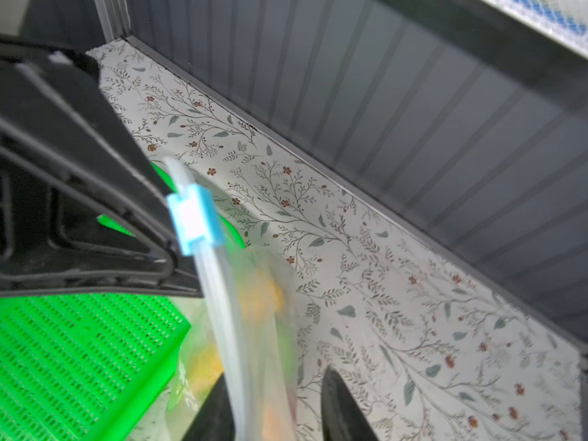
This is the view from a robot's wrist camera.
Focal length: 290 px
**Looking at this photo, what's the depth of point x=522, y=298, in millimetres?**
~576 millimetres

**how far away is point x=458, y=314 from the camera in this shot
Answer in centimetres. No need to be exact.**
~50 centimetres

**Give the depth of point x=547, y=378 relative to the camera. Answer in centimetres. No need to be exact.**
~48 centimetres

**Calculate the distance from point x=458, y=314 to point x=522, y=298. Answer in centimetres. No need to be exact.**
~18 centimetres

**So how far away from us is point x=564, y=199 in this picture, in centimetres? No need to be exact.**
~43 centimetres

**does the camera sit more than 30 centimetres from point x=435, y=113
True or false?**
True

